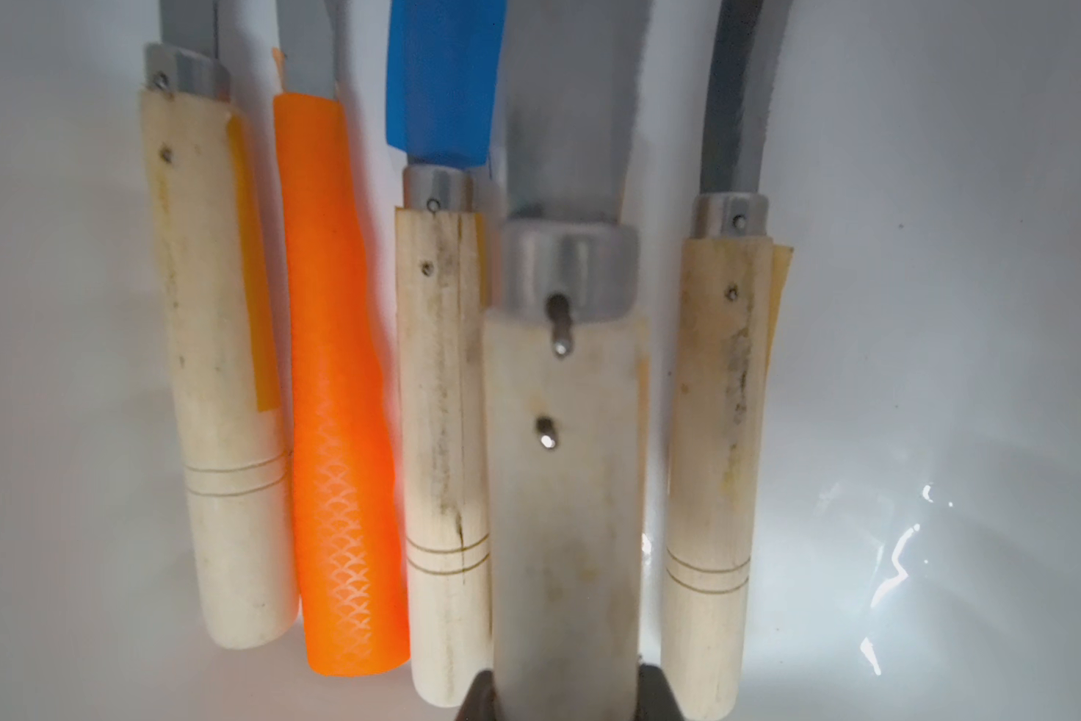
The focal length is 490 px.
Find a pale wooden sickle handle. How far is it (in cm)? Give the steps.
Location: (208, 250)
Endpoints: (190, 95), (257, 645)
Apparent span = √((257 - 190)² + (645 - 95)²) = 554 px
Real span ≈ 12.9 cm
Distance from the camera = focal length × real span / apparent span = 490 × 12.9 / 554 = 11.4 cm
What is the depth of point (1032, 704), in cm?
12.0
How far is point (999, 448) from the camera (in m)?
0.129
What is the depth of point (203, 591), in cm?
13.2
